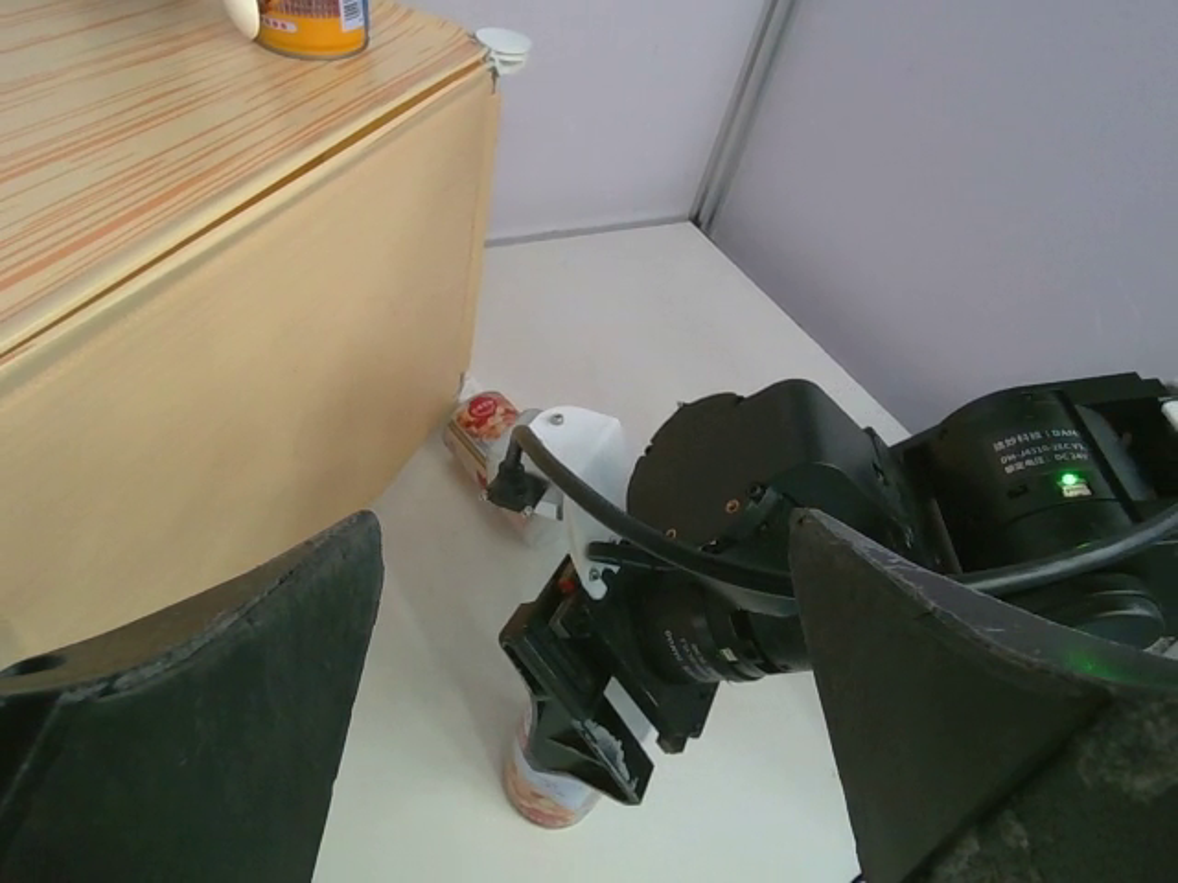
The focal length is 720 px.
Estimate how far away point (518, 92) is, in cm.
76.1
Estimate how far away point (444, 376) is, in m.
0.598
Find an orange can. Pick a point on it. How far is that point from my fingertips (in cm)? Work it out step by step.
Where the fingertips would meet: pixel (583, 532), depth ≈ 14.9 cm
Orange can: pixel (304, 28), depth ≈ 37.8 cm
Ahead = object depth - fingertip depth = 37.8 - 14.9 = 22.9 cm
Right of the fingertips ≈ -15.2 cm
Down from the fingertips ≈ -24.0 cm
Distance = √(ahead² + right² + down²) = √(22.9² + (-15.2)² + (-24.0)²) = 36.5 cm
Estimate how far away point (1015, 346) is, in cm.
72.6
